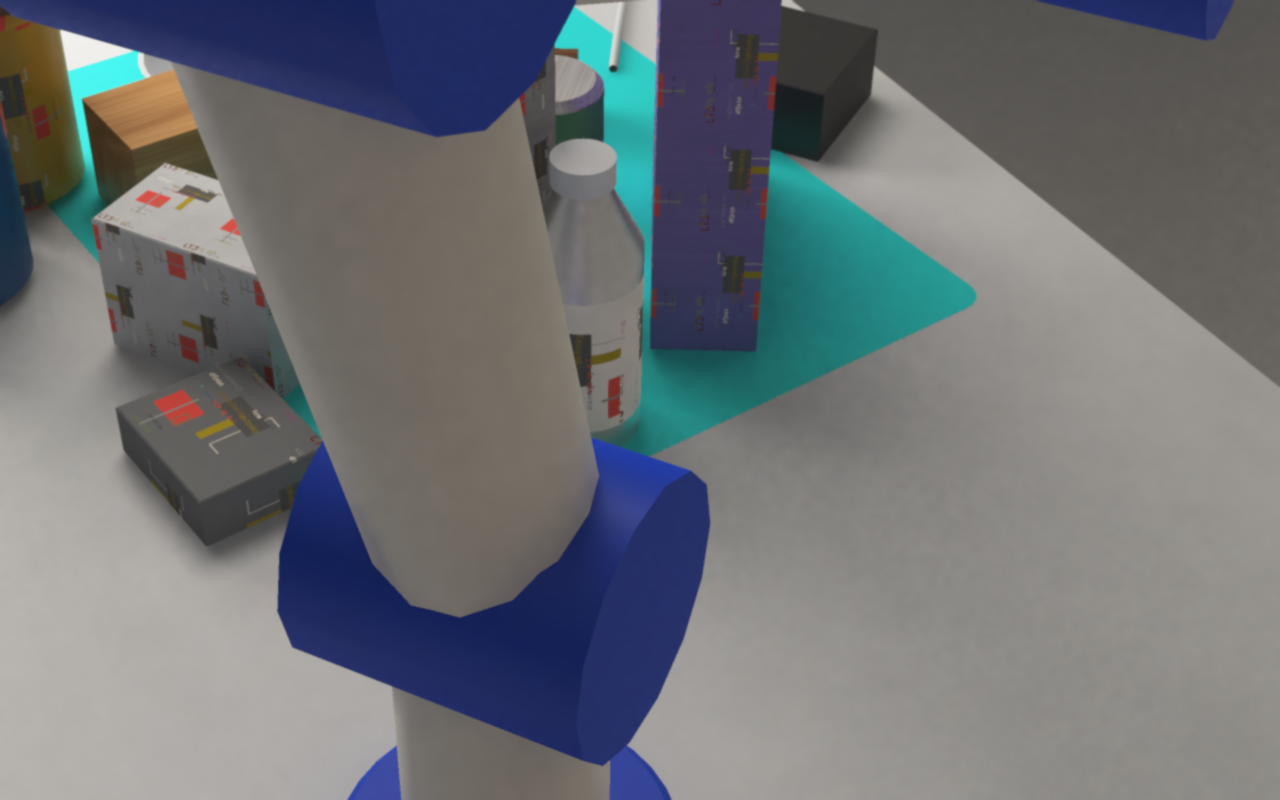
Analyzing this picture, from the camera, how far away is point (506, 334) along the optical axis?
0.517 meters

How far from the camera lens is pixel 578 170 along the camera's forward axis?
34.83 inches

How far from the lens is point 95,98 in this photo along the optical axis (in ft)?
3.584

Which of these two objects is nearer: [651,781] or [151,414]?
[651,781]

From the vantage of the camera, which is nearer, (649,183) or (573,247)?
(573,247)

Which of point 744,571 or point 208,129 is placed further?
point 744,571

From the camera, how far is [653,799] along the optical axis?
0.763 m

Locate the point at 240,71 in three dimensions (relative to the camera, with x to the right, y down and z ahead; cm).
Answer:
(-8.3, -6.8, 41.6)

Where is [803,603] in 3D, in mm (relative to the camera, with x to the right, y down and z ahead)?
(73, 91, 895)

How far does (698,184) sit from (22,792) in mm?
414

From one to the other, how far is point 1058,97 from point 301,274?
2428 millimetres

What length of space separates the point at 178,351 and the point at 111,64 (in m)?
0.316

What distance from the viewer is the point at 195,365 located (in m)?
1.005

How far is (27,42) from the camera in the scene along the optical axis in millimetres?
1056

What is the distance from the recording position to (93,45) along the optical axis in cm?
126.1

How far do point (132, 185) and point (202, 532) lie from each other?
252 millimetres

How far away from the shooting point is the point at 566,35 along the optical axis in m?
1.284
